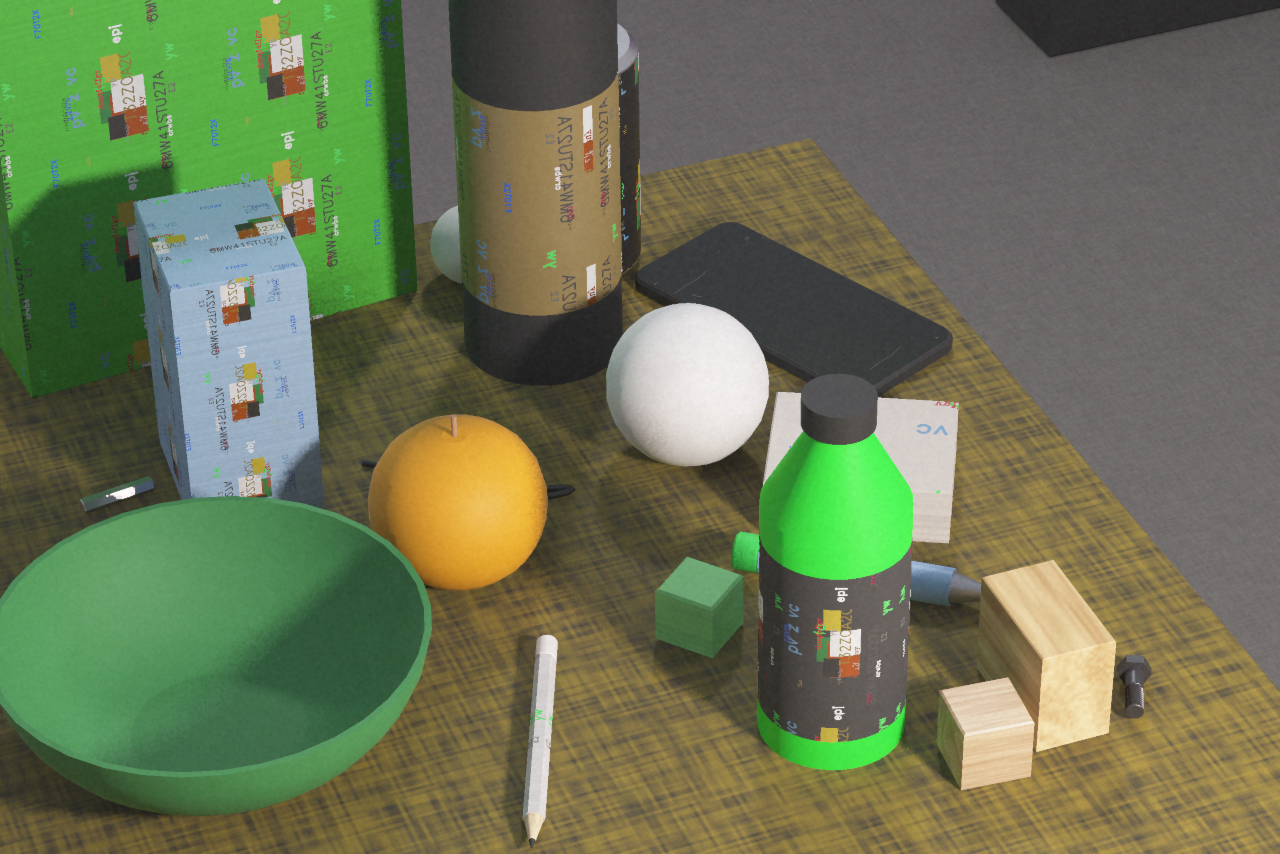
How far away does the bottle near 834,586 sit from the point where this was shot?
About 5 ft
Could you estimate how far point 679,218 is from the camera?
About 6 ft
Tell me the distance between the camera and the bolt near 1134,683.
About 5 ft
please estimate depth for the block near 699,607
About 5 ft
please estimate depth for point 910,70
About 11 ft
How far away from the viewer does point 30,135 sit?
About 5 ft
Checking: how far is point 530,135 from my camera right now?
About 5 ft
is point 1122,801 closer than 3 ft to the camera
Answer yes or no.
No
